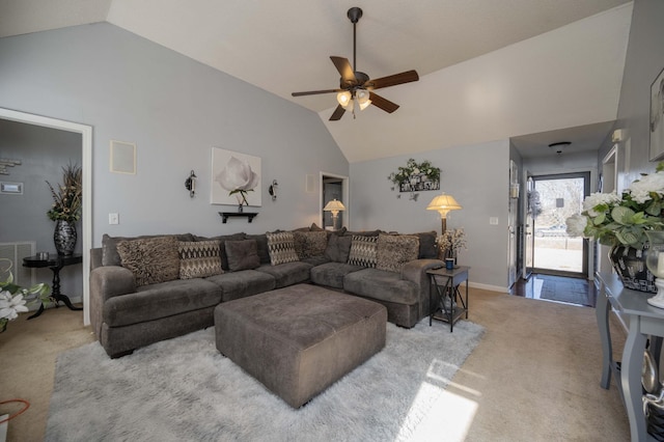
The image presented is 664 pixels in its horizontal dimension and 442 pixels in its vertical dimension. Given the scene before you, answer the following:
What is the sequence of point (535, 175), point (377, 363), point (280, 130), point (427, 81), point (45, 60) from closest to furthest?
point (377, 363)
point (45, 60)
point (427, 81)
point (280, 130)
point (535, 175)

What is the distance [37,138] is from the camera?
344cm

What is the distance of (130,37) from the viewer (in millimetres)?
3059

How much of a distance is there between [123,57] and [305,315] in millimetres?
3445

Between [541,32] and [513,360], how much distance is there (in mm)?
3328

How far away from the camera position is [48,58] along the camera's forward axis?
2605mm

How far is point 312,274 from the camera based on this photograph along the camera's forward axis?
3729 millimetres

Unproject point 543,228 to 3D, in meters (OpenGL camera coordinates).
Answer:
(4.89, -0.18, -6.32)

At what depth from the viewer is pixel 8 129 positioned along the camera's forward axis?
3.27m

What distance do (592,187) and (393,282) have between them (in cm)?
536

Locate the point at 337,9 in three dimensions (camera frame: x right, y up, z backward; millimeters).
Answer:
(55, 2032, -2629)

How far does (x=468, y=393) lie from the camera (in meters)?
1.80

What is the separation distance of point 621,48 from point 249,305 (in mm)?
4417

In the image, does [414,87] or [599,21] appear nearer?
[599,21]

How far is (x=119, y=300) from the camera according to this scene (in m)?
2.22

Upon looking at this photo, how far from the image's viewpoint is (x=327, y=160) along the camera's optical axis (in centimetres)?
565

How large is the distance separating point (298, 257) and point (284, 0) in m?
3.08

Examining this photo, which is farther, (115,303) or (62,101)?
(62,101)

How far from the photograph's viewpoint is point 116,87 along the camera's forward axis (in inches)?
119

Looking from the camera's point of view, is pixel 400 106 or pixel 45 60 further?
pixel 400 106

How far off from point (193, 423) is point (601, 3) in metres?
4.65

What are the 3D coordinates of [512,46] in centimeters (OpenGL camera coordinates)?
(209, 203, -317)

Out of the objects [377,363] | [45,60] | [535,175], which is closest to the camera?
[377,363]
